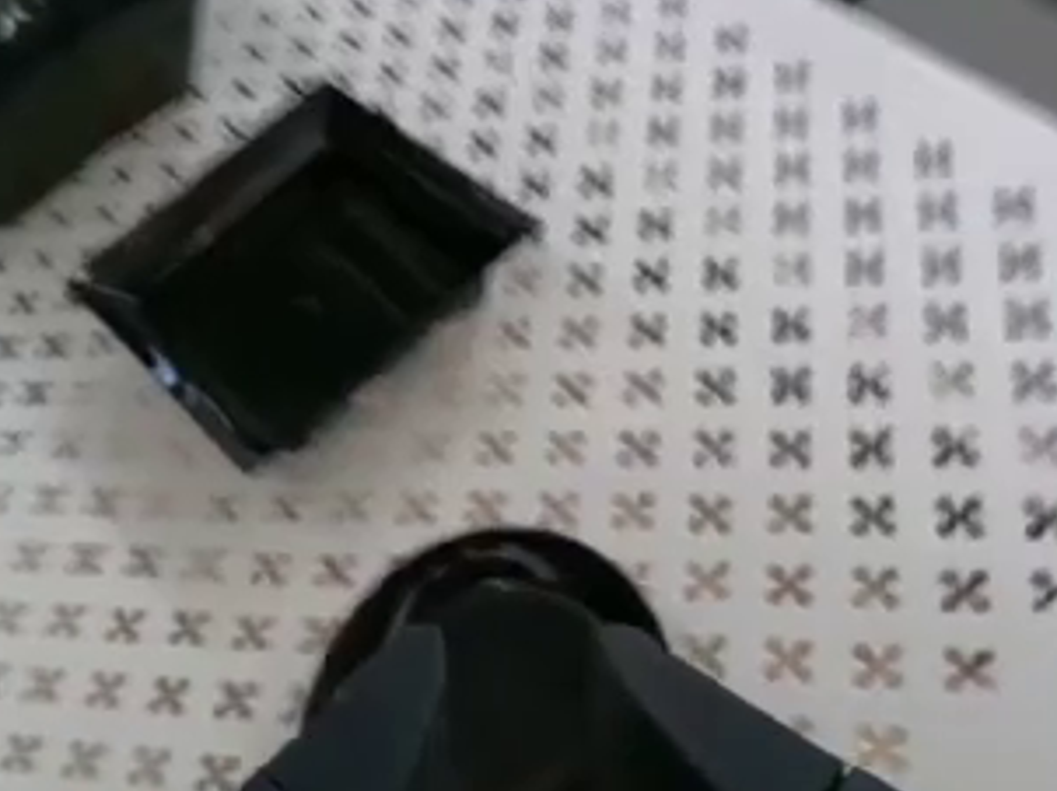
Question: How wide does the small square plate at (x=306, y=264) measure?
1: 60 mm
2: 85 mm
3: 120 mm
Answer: 1: 60 mm

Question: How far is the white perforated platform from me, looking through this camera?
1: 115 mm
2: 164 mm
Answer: 2: 164 mm

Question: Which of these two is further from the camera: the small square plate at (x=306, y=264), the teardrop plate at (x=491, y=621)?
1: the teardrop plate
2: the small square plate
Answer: 2: the small square plate

